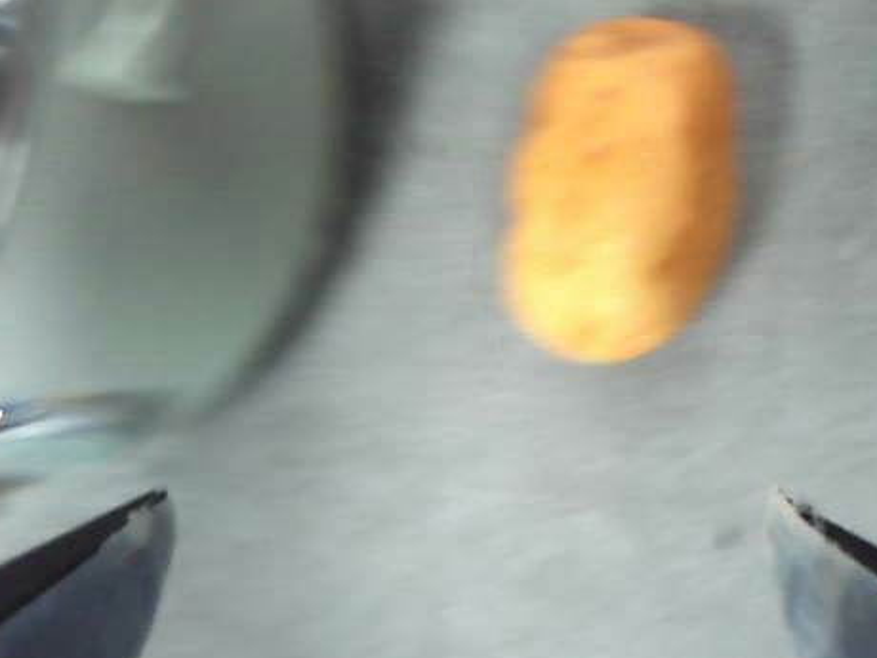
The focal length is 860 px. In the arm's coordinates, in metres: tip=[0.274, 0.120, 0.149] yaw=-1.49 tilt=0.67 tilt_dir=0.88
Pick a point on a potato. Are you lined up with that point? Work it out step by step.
Potato: pixel (622, 168)
Spot straight below the gripper: (716, 469)
Error right in the image ~ -0.011 m
Error up in the image ~ 0.080 m
Image right, in the arm's axes = (cos(yaw), sin(yaw)) = (cos(-1.49), sin(-1.49)) = (0.081, -0.997)
Image up, in the arm's axes = (-sin(yaw), cos(yaw)) = (0.997, 0.081)
Move = error right * image right + error up * image up = -0.011 * (0.081, -0.997) + 0.080 * (0.997, 0.081) = (0.079, 0.017) m
Goal = tip + move = (0.274, 0.120) + (0.079, 0.017) = (0.353, 0.137) m
Distance to move = sqrt(0.079**2 + 0.017**2) = 0.081 m
Lined up (within 0.02 m)? 0.081 >= 0.02, so no
